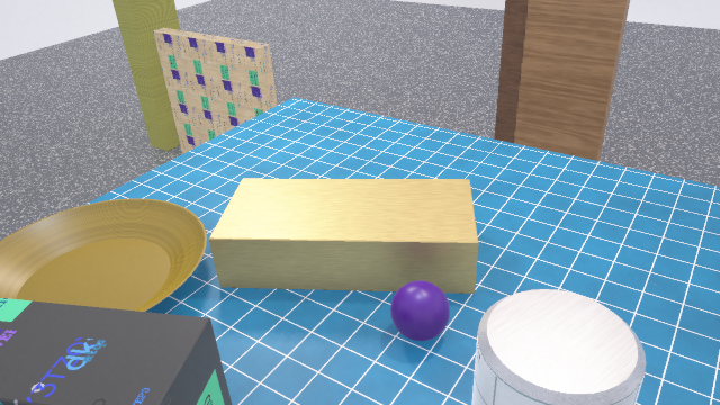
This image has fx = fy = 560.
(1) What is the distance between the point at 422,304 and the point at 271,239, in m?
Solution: 0.132 metres
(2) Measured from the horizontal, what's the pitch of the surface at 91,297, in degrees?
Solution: 0°
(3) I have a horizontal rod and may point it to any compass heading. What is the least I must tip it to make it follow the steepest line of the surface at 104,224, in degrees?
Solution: 33°
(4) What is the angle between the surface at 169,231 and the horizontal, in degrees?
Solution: 33°
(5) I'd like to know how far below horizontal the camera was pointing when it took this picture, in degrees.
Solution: 31°
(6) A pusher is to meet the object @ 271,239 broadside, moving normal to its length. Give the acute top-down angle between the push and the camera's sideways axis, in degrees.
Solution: 83°
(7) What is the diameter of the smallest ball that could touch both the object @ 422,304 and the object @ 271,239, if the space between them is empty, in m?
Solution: 0.023 metres
